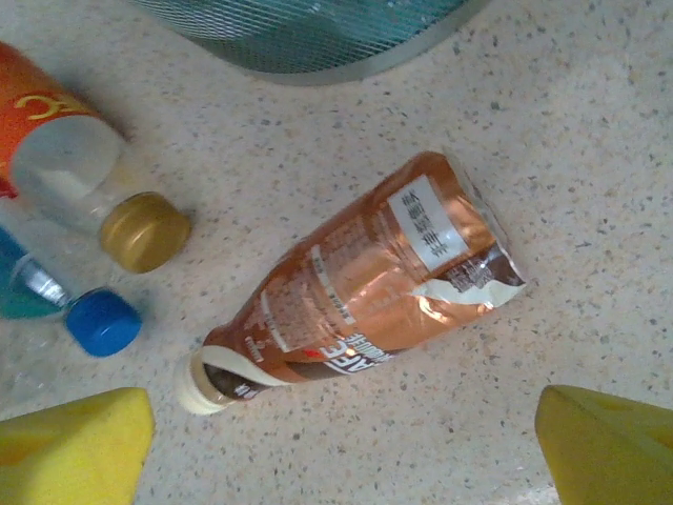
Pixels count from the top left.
In the wrist camera image, which vertical direction is the white cap located at (195,402) from the bottle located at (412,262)? Reply with down or up.
Answer:
down
Which way across the photo must the white cap located at (195,402) be dragged so that it reaches the bottle? Answer right or left.
Answer:
right
What is the depth of the white cap located at (195,402) relative to the bottle, as seen from the camera: farther or closer?
Answer:
farther
